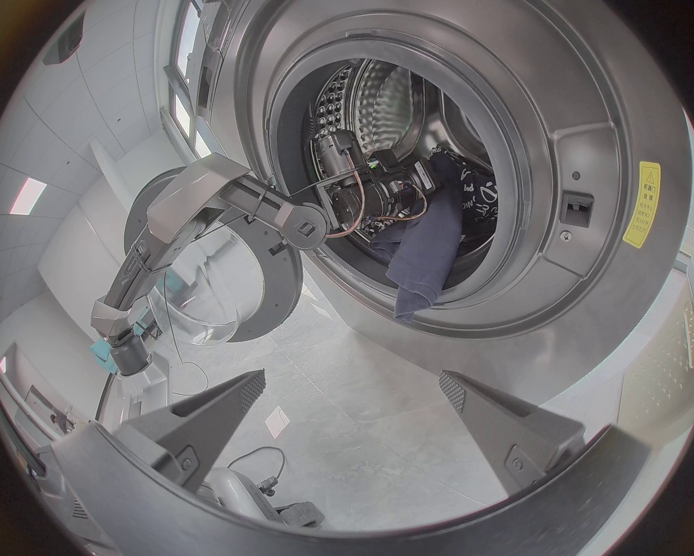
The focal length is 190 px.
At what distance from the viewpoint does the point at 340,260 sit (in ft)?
1.122

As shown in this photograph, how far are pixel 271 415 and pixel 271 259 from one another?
551 millimetres

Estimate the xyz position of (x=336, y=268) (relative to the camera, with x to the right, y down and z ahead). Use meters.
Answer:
(-0.024, -0.018, 0.394)

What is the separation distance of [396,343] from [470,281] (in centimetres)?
32.8

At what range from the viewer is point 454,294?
199mm

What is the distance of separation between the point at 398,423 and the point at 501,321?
383mm

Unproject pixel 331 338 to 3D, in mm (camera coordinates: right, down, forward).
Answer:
(-61, 231, 683)

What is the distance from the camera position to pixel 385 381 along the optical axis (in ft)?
1.583

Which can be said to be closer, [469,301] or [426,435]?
[469,301]

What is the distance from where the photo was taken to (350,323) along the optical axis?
61.8cm

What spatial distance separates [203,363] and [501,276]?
1.395 metres

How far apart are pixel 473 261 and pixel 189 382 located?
1.417 metres

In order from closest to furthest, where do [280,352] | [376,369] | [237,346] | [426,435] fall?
[426,435] → [376,369] → [280,352] → [237,346]

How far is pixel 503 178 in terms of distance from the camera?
88 millimetres

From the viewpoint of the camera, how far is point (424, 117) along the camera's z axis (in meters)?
0.279

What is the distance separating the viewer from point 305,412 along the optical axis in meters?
0.498

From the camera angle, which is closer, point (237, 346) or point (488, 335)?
point (488, 335)

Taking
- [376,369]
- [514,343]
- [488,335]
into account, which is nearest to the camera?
[514,343]

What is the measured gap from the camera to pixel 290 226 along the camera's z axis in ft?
0.648

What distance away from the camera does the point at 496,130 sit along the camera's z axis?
71 millimetres

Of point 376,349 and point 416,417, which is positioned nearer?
point 416,417

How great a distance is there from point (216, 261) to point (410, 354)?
1.616 feet

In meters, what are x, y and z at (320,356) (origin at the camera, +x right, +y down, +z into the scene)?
(-0.100, 0.288, 0.641)
